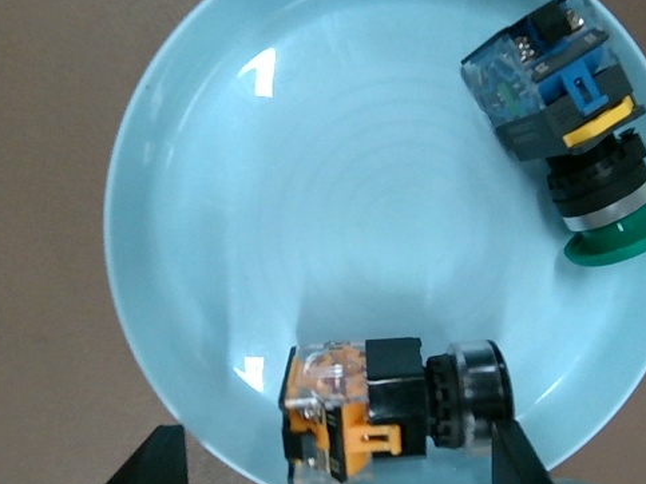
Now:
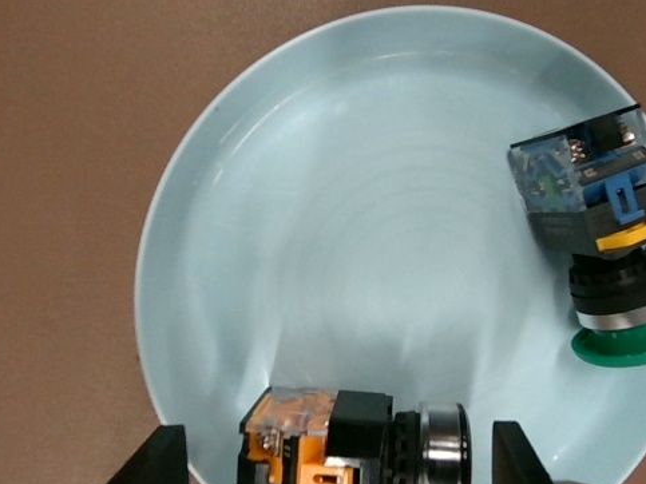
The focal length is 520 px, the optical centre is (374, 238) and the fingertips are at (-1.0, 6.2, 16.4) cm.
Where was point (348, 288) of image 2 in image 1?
[327, 242]
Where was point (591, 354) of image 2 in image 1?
[585, 257]
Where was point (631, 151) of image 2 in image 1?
[582, 36]
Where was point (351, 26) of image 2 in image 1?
out of view
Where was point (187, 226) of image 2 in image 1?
[152, 213]
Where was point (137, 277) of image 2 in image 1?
[109, 273]
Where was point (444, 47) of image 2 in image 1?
out of view
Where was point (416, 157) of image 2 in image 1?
[368, 95]
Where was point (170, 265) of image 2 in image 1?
[143, 255]
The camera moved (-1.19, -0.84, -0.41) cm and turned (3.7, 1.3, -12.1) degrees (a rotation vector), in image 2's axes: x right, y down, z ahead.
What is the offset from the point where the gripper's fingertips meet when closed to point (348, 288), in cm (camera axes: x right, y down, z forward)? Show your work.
Match in image 1: (327, 242)
Lens distortion: small
With the camera's turn undone = (327, 242) rotated by (-3.7, -1.3, 12.1) degrees = (312, 264)
Shift in x = 312 - 348 = -36 px
Pixels from centre = 312 - 374 = -62 px
Depth = (focal length · move right - pixels from centre · move ahead) / shift = (520 · (-1.19) - (-62) · (-0.41)) / (-36) = (-618.8 - 25.42) / (-36) = -644.22 / (-36) = 17.9 cm
Right of the camera = (x - centre x) · depth / focal length = (348 - 374) · 17.9 / 520 = -0.9 cm
Down from the camera = (y - centre y) · depth / focal length = (288 - 238) · 17.9 / 520 = 1.7 cm
Offset = (right, down, depth) - fingertips = (-0.9, 1.7, 17.9) - (-1.0, 6.2, 16.4) = (0.1, -4.5, 1.5) cm
Between the fingers? no
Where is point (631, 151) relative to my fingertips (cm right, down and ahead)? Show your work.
Match in image 1: (582, 36)
Lens distortion: small
With the camera's turn undone = (582, 36) rotated by (-3.7, -1.3, 12.1) degrees = (598, 120)
Shift in x = 598 - 631 = -33 px
Pixels from centre = 598 - 374 = 224 px
Depth = (focal length · move right - pixels from centre · move ahead) / shift = (520 · (-1.19) - 224 · (-0.41)) / (-33) = (-618.8 - (-91.84)) / (-33) = -526.96 / (-33) = 16.0 cm
Right of the camera = (x - centre x) · depth / focal length = (631 - 374) · 16.0 / 520 = 7.9 cm
Down from the camera = (y - centre y) · depth / focal length = (151 - 238) · 16.0 / 520 = -2.7 cm
Offset = (right, down, depth) - fingertips = (7.9, -2.7, 16.0) - (-1.0, 6.2, 16.4) = (8.9, -8.9, -0.4) cm
Between the fingers? no
